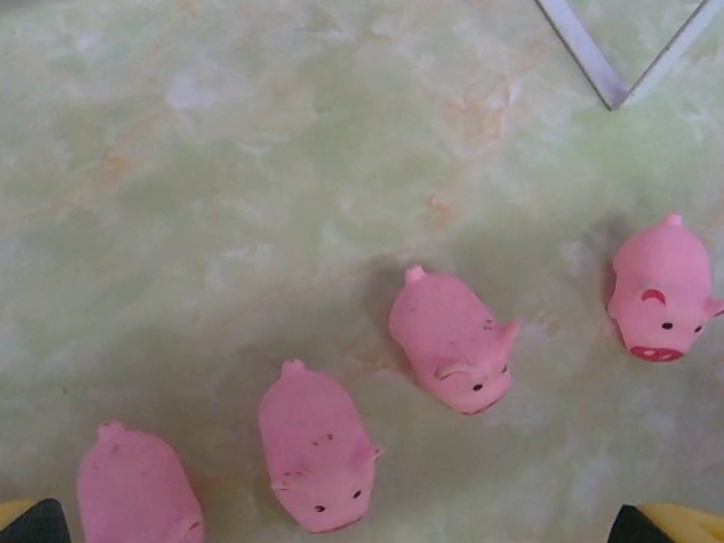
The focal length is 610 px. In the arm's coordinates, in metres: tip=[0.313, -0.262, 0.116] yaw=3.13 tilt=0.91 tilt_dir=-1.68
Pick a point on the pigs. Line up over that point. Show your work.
Pigs: pixel (317, 446)
Where the gripper would land: (306, 522)
Gap right in the picture ≈ 0.003 m
Gap up in the picture ≈ 0.020 m
Picture right, in the arm's axes = (cos(yaw), sin(yaw)) = (cos(3.13), sin(3.13)) = (-1.000, 0.012)
Picture up, in the arm's axes = (-sin(yaw), cos(yaw)) = (-0.012, -1.000)
Move = gap right × picture right + gap up × picture up = 0.003 × (-1.000, 0.012) + 0.020 × (-0.012, -1.000) = (-0.003, -0.020) m
Goal = tip + move = (0.313, -0.262) + (-0.003, -0.020) = (0.310, -0.282) m
Length of the move = √((-0.003)² + (-0.020)²) = 0.02022 m
Lined up already (within 0.02 m)? 0.02022 ≥ 0.02, so no
